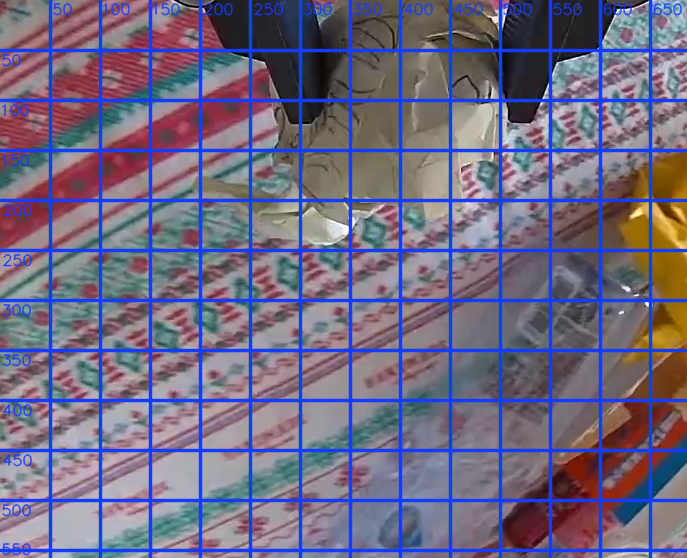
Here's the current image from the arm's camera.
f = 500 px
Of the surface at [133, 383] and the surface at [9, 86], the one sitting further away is the surface at [133, 383].
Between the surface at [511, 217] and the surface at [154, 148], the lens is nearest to the surface at [154, 148].
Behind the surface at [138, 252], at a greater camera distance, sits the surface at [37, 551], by 0.028 m.
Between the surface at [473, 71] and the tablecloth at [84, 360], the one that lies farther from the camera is the tablecloth at [84, 360].
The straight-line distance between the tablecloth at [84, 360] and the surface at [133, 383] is 0.019 m.
